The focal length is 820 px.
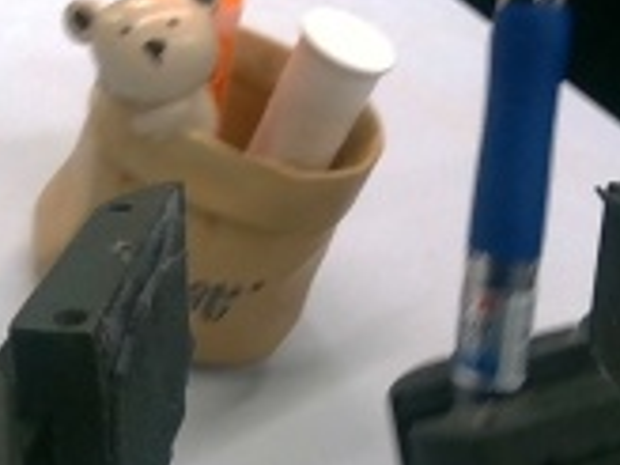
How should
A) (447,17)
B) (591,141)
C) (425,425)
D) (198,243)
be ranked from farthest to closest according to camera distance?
(447,17)
(591,141)
(198,243)
(425,425)

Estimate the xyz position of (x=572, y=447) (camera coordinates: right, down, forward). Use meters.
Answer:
(0.041, 0.033, 0.126)

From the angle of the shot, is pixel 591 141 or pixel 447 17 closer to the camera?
pixel 591 141

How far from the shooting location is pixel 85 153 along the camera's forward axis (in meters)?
0.215

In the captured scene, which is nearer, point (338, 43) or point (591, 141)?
point (338, 43)

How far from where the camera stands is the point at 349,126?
0.736ft

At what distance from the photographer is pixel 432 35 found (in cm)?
50.7

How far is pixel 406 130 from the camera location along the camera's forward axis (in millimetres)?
403

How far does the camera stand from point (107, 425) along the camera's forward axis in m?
0.070

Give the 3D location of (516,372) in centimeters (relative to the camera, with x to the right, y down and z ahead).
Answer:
(3.3, 2.3, 13.2)

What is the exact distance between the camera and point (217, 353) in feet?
0.770

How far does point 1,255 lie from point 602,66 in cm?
102.3

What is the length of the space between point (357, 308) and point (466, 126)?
17.4 centimetres

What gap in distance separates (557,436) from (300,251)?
0.342 feet

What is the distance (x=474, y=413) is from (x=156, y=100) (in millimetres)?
102

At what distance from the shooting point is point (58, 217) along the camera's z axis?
22.4 cm

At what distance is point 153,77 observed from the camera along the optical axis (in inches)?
7.11

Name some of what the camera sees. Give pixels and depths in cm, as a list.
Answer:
- tan bear-topped holder (240, 243): 20.9 cm
